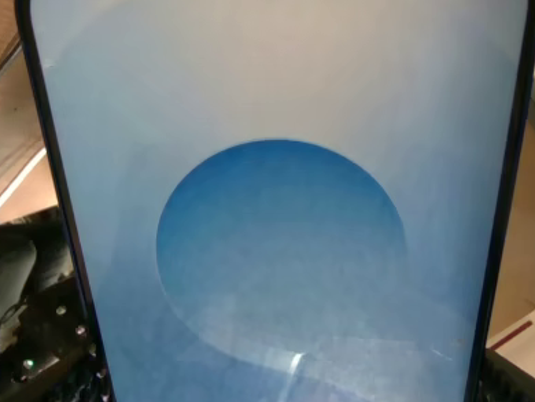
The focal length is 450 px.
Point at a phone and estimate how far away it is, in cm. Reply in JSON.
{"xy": [281, 103], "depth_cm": 7.1}
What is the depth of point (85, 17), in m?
0.068
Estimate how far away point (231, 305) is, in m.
0.084
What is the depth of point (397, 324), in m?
0.084
